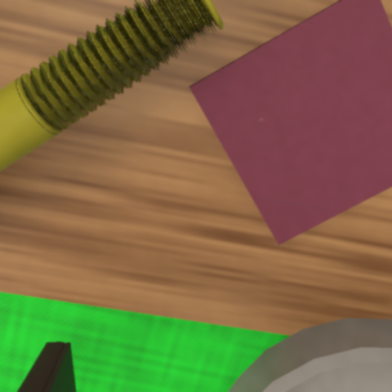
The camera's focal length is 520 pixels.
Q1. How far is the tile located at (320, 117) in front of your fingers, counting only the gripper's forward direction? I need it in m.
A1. 0.012 m.

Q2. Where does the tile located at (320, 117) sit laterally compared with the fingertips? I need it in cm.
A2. Right by 1.8 cm.

